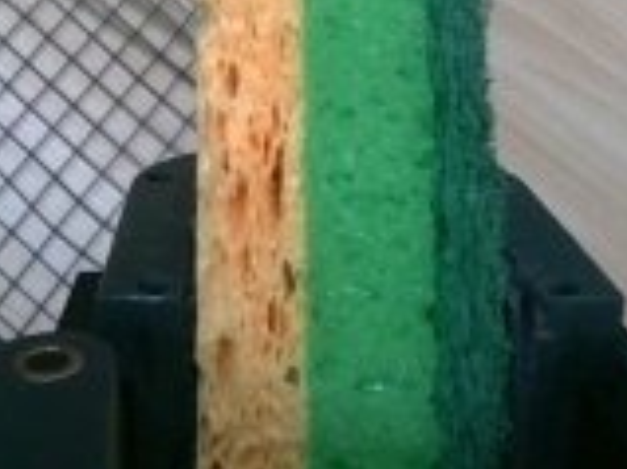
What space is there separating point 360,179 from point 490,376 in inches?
0.76

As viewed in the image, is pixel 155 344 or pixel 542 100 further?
pixel 542 100

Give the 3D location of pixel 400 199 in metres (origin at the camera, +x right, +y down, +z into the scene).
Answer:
(0.007, -0.003, 0.073)

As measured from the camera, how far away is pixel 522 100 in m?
0.36

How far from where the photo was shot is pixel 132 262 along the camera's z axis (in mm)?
81

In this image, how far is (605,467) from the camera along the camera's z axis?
3.02 inches

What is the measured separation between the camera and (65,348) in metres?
0.07

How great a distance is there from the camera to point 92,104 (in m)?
0.32

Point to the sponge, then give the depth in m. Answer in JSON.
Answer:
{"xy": [348, 269], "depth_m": 0.072}

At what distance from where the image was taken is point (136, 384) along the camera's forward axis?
0.08m

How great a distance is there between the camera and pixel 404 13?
77mm

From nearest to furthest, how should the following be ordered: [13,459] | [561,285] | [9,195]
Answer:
[13,459]
[561,285]
[9,195]

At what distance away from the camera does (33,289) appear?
0.990ft

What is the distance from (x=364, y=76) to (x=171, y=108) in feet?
0.85

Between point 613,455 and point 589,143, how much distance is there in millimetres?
311

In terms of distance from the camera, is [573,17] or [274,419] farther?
[573,17]

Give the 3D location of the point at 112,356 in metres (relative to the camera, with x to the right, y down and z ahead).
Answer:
(-0.017, 0.010, 0.073)

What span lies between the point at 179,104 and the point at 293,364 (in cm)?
26.8
